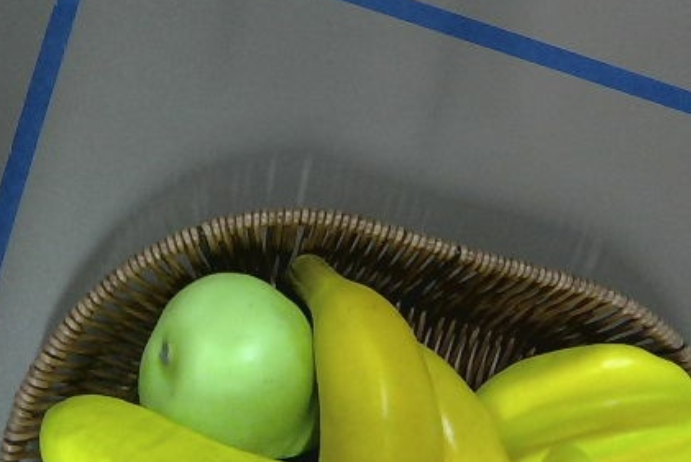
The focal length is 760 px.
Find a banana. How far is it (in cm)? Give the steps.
Position in the image: (378, 406)
Edges: (317, 373), (423, 356)
Apparent size = sqrt((423 - 317)^2 + (373 - 356)^2) = 107 px
Actual size: about 3.7 cm
Distance from the camera = focal length * actual size / apparent size = 760 * 3.7 / 107 = 26.3 cm
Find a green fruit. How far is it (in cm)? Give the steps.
Position in the image: (228, 357)
Edges: (157, 323), (313, 393)
Apparent size = sqrt((313 - 157)^2 + (393 - 323)^2) = 171 px
Actual size: about 6.5 cm
Distance from the camera = focal length * actual size / apparent size = 760 * 6.5 / 171 = 28.9 cm
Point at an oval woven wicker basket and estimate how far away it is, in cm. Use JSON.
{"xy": [486, 311], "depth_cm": 32.9}
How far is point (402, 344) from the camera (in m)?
0.259
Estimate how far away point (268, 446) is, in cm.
26.9
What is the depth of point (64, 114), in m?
0.325
